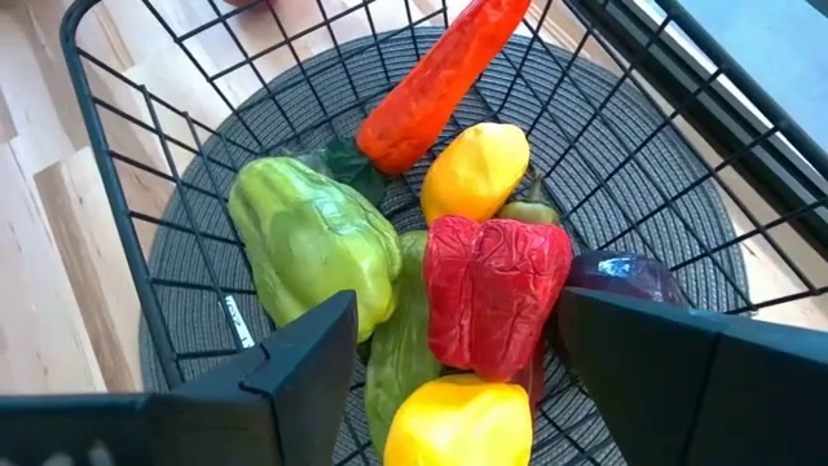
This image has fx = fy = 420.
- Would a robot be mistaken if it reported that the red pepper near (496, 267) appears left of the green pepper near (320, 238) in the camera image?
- Yes
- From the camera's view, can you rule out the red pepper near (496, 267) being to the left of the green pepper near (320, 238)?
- Yes
